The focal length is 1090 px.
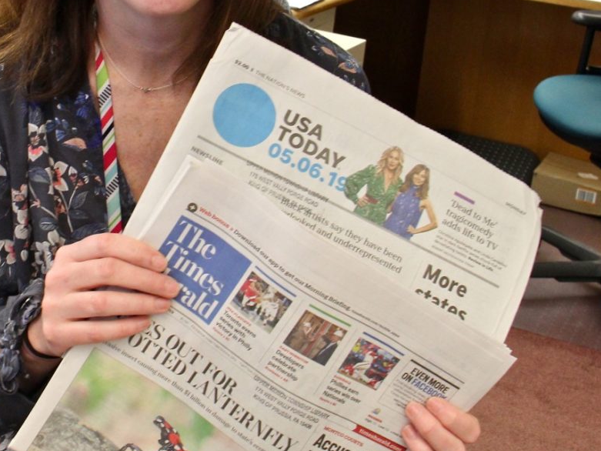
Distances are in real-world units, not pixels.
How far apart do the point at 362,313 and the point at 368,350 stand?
35 millimetres

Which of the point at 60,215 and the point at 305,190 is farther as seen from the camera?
the point at 60,215

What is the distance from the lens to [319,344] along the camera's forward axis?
2.91ft

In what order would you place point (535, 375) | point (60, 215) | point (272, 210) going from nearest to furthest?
point (272, 210) < point (60, 215) < point (535, 375)

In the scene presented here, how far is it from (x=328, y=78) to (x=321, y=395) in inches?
10.1

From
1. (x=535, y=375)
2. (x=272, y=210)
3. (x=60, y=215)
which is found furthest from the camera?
(x=535, y=375)

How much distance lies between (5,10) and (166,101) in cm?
20

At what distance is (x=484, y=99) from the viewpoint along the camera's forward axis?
4272 mm

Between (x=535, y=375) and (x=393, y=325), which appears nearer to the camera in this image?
(x=393, y=325)

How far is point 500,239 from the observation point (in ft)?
3.01

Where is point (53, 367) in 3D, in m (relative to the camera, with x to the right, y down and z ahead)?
(-0.22, 0.13, 0.98)

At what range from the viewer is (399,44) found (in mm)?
4195

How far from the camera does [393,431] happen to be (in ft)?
3.05

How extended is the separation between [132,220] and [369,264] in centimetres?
19

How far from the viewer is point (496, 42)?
4177 millimetres

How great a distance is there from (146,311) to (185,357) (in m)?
0.06

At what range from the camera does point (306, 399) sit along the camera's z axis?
907 mm

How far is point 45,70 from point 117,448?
0.40 metres

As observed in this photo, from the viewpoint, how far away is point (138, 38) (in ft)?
3.81

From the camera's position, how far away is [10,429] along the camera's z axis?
1.05 metres

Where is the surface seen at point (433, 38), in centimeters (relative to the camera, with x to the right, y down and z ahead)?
(51, -72, 427)

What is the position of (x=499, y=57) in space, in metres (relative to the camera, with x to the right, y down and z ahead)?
(0.74, -0.63, 4.19)
